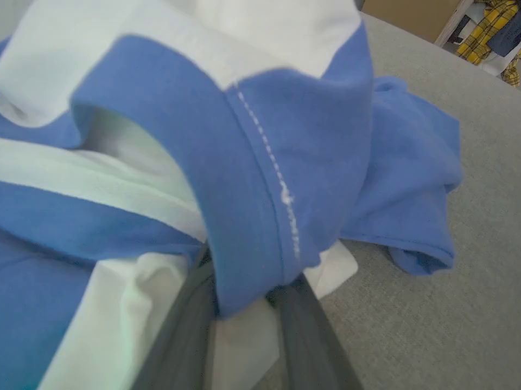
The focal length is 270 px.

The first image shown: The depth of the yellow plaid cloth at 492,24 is 939 mm.
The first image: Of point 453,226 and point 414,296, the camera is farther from point 453,226.
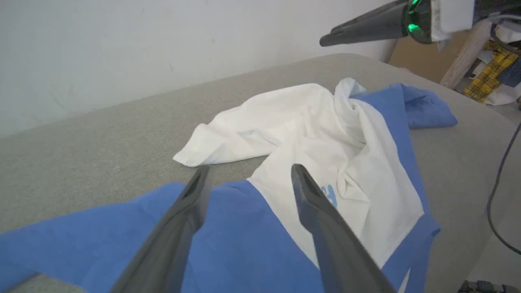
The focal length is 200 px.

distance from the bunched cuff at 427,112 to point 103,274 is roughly 497 mm
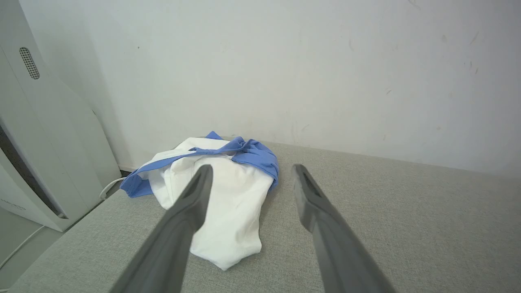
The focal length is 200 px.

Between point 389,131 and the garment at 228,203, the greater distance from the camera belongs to point 389,131.
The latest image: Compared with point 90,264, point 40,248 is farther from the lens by 422 mm.
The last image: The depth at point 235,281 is 208 mm.
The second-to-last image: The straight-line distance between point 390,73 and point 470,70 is 1013 mm.
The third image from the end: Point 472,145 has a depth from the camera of 225 mm.
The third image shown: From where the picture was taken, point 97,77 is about 760 mm away.
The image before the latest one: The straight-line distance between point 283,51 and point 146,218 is 631 mm.
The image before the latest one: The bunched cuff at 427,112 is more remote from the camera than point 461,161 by 78 mm.
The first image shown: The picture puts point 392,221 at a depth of 113 mm.
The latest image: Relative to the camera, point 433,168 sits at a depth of 400 mm.
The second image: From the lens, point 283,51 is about 661 mm away.
